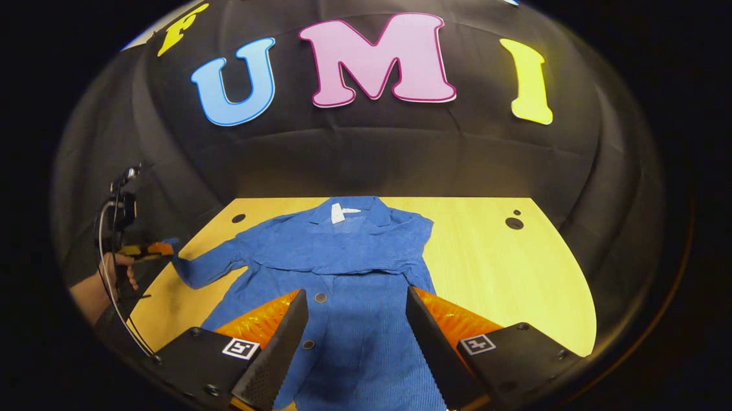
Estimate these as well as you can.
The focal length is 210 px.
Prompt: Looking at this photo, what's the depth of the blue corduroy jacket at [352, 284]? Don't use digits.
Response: Three hundred forty-five millimetres

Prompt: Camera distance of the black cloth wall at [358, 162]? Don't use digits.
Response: Five hundred seventy-four millimetres

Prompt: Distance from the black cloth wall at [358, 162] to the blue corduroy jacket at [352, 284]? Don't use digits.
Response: Three hundred seventy-six millimetres

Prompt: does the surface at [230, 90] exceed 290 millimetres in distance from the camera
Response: Yep

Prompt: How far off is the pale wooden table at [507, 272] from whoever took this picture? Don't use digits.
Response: Three hundred sixteen millimetres

